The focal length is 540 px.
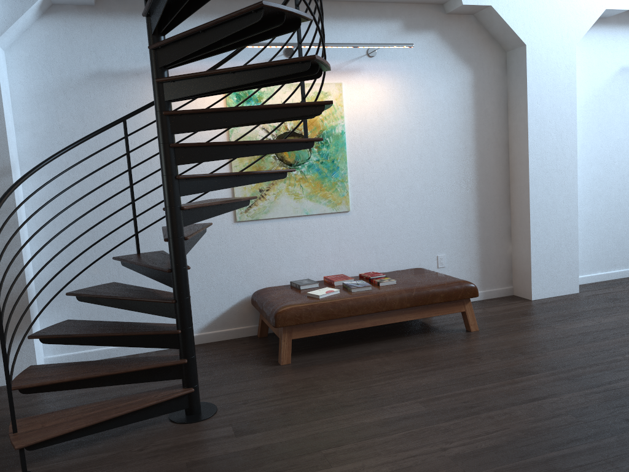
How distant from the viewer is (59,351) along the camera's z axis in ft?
14.9

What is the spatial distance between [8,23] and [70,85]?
60 centimetres

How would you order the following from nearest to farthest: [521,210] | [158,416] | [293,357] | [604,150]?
[158,416] → [293,357] → [521,210] → [604,150]

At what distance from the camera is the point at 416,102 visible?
17.5 feet

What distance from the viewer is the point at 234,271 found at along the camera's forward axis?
16.1ft

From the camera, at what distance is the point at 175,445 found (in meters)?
3.02

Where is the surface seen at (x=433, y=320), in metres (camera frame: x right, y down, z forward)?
(1.11, 0.79, 5.11)

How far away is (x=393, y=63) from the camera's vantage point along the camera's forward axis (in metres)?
5.22

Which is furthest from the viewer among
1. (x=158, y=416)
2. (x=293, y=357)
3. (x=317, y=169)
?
(x=317, y=169)

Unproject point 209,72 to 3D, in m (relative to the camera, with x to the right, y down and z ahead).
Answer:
(-0.58, -0.90, 3.00)

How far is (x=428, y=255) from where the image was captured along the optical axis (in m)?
5.51

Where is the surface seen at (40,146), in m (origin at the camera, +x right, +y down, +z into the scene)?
(-2.19, -0.71, 4.35)

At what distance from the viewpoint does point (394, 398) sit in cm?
344

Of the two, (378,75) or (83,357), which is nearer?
(83,357)

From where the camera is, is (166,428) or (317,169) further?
(317,169)

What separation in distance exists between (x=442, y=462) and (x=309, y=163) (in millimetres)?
3039

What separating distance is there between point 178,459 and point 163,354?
1.88 metres

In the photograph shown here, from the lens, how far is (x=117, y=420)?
3099 mm

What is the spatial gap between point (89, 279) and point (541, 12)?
488cm

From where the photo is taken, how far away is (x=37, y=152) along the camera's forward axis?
4.35m

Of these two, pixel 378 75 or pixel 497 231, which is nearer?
pixel 378 75

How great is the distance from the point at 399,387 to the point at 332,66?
296 cm

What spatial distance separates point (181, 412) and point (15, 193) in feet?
6.92
